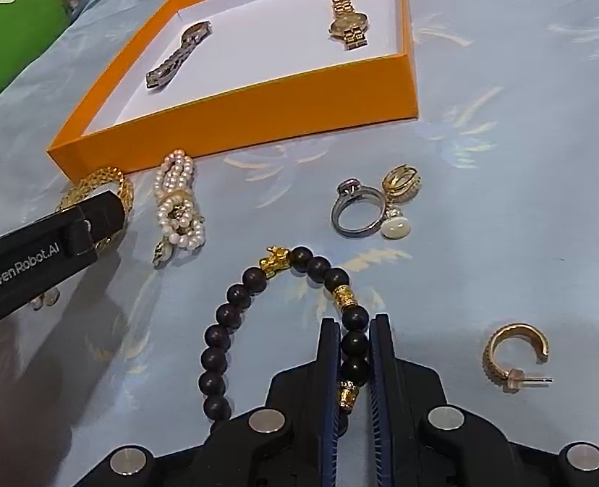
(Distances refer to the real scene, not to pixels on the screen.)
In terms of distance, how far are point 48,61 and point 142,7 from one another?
5.85 inches

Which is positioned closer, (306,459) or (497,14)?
(306,459)

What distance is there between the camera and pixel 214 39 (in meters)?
0.315

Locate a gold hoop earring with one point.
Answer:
(512,356)

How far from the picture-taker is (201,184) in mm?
204

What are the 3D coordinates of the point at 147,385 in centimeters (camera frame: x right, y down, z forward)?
(-5.5, 5.0, 14.8)

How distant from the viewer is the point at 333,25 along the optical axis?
0.247 meters

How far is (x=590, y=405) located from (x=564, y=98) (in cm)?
12.7

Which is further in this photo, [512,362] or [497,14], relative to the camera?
[497,14]

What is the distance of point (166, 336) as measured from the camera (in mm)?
158

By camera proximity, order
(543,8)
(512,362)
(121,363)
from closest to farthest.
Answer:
(512,362), (121,363), (543,8)

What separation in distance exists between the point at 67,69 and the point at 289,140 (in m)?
0.389

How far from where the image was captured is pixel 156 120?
20.1 centimetres

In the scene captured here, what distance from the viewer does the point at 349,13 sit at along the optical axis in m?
0.253

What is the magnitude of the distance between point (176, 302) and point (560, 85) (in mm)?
183

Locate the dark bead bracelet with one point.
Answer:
(281, 309)

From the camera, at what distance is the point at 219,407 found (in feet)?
0.422

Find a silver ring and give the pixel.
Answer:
(357,208)

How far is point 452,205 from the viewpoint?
147mm

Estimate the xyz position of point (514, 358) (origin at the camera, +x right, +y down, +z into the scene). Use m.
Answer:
(0.057, 0.032, 0.109)
